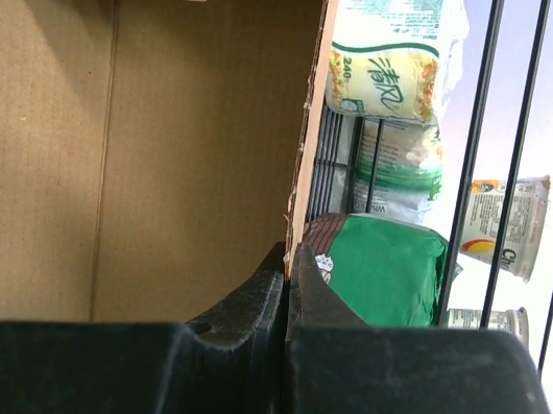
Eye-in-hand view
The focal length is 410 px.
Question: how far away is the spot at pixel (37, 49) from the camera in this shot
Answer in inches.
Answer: 5.6

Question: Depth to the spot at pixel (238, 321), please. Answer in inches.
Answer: 3.2

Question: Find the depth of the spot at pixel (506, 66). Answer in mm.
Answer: 523

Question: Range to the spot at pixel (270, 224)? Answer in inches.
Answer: 6.3

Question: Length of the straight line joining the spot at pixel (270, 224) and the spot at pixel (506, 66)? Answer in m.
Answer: 0.516

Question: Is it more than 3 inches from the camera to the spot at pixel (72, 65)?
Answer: Yes.

